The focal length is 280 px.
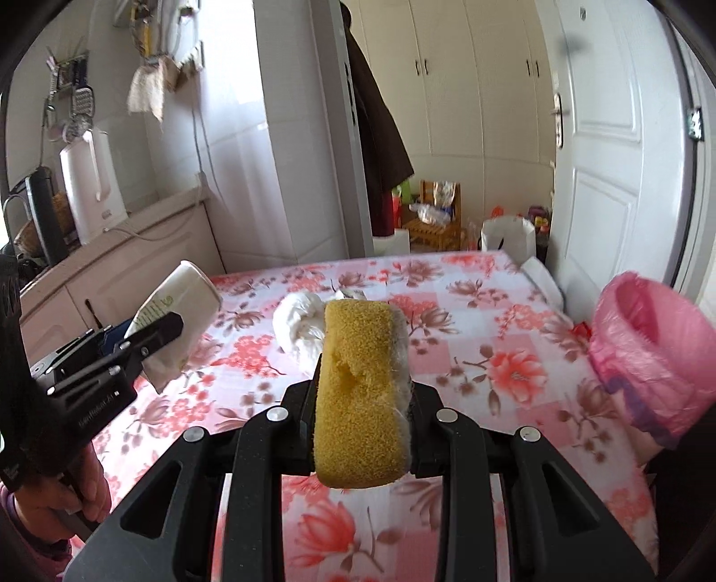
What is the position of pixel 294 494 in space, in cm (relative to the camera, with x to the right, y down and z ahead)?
(-5.7, 17.0, 18.6)

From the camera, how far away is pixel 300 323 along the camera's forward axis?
296 mm

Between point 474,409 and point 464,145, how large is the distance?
6.776ft

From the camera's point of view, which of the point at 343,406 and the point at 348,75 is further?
the point at 348,75

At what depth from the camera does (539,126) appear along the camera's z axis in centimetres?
137.9

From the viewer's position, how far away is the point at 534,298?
0.37 m

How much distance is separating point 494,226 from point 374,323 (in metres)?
1.59

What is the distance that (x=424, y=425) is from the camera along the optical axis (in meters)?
0.08

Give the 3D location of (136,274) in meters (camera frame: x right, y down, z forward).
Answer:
(-0.545, -0.052, 0.506)

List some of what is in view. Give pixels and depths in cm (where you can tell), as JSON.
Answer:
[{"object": "yellow sponge", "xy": [358, 394], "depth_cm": 7.8}, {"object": "white door", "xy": [618, 156]}, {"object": "wooden stool", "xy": [449, 237], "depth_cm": 172.7}, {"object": "white kettle", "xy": [92, 187]}, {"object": "counter", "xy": [134, 224], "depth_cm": 46.4}, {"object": "cup", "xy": [179, 308], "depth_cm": 16.6}]

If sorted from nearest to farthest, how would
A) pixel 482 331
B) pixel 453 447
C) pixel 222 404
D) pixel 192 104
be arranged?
pixel 453 447 → pixel 222 404 → pixel 482 331 → pixel 192 104

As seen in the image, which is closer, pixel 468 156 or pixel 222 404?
pixel 222 404

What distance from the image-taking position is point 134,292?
50.6 centimetres

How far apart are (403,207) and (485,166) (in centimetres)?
73.0

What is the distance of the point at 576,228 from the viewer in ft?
3.17

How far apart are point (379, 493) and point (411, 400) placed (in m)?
0.16

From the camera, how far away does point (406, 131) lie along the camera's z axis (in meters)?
1.89

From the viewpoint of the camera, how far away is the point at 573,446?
6.75 inches
